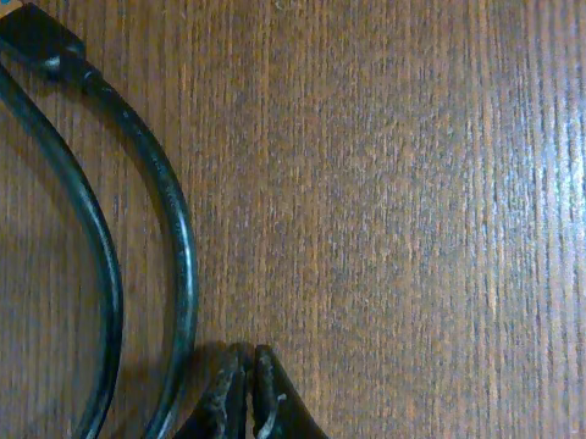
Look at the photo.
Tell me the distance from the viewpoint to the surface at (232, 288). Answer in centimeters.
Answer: around 10.2 cm
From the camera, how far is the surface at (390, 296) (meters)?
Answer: around 0.098 m
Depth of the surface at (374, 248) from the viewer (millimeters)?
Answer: around 99 mm
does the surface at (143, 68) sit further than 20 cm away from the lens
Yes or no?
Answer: no
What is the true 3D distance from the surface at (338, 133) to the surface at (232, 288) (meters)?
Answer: around 0.048 m
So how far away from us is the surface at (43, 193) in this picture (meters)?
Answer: around 0.108 m
